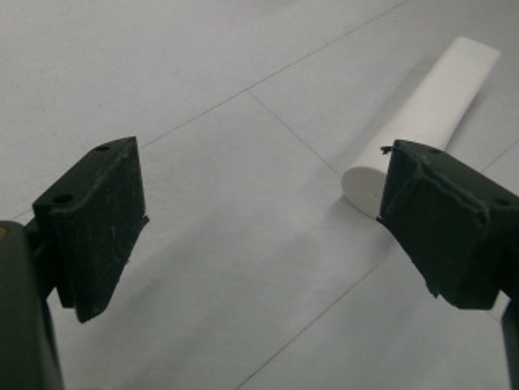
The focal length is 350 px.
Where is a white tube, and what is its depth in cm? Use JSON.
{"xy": [425, 122], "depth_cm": 12.4}
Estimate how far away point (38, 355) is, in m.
0.05
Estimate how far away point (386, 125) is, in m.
0.12
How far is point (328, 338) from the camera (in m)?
0.11
